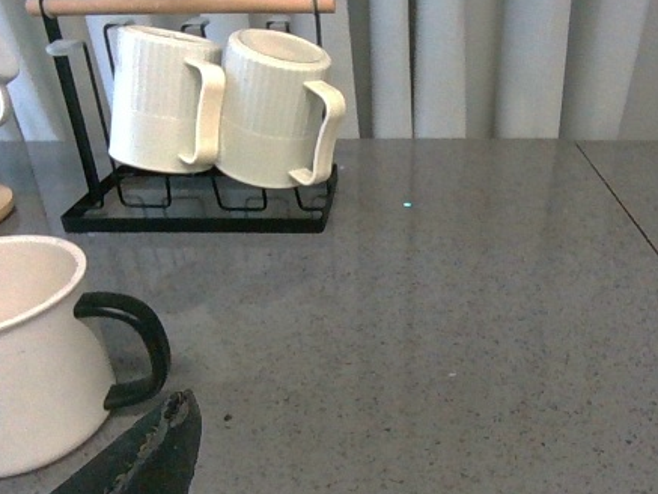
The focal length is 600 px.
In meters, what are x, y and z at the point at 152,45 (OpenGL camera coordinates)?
(-0.124, 0.142, -0.438)

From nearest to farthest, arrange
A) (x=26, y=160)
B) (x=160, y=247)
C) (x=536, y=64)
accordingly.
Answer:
1. (x=160, y=247)
2. (x=536, y=64)
3. (x=26, y=160)

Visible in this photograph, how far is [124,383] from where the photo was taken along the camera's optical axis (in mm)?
322

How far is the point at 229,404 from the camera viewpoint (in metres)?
0.33

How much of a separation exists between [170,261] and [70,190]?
0.689 feet

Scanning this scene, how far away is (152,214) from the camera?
1.790ft

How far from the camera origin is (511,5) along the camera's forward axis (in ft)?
2.12

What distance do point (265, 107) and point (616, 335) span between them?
28.1cm

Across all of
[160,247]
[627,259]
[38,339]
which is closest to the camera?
[38,339]

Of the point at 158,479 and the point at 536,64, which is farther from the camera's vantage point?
the point at 536,64

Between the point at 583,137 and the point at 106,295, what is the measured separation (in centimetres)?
60.4

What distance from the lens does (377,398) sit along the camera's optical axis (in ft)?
1.07

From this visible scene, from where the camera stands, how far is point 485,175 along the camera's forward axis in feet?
1.97

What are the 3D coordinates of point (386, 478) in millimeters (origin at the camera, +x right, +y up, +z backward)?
(27, -109, -277)

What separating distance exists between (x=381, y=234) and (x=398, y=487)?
0.26 m

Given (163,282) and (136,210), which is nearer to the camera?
(163,282)

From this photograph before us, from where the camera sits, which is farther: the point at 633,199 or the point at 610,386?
the point at 633,199

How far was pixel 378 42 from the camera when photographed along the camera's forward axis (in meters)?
0.68

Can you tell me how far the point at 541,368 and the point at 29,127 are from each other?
68.5 cm

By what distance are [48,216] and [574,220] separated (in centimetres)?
47.2

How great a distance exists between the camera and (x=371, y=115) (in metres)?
0.73

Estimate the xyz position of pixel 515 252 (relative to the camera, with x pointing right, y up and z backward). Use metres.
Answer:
(0.146, -0.004, -0.458)

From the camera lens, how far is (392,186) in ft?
1.93
